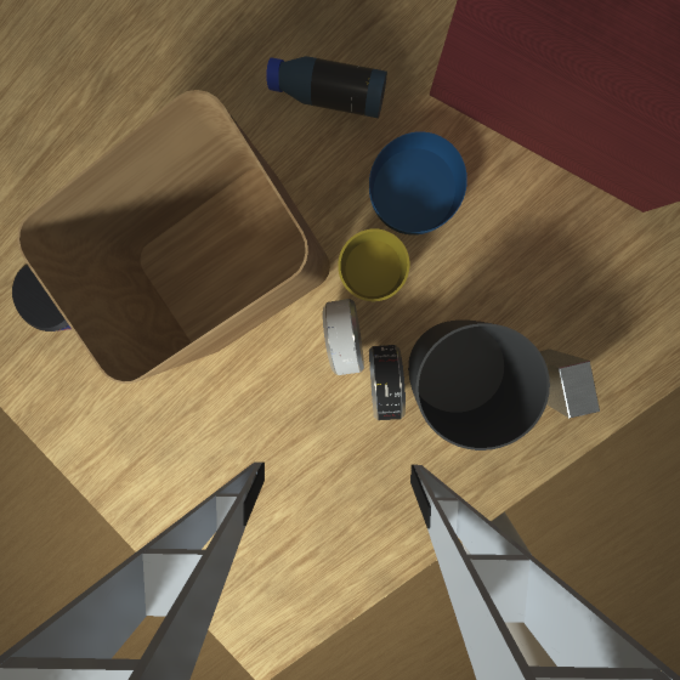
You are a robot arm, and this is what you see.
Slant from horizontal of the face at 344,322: 27°
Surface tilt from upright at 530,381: 1°
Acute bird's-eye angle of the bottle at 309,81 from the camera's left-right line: 12°
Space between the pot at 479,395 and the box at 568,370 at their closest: 2.0 cm
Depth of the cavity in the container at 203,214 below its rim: 16.0 cm
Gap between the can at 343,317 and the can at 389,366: 0.7 cm
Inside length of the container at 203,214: 20.9 cm
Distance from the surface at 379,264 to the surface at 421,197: 9.2 cm
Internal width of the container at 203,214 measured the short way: 16.1 cm
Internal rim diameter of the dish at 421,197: 10.4 cm
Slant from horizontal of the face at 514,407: 89°
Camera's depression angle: 82°
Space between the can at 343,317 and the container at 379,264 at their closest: 0.5 cm
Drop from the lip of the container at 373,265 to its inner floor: 4.3 cm
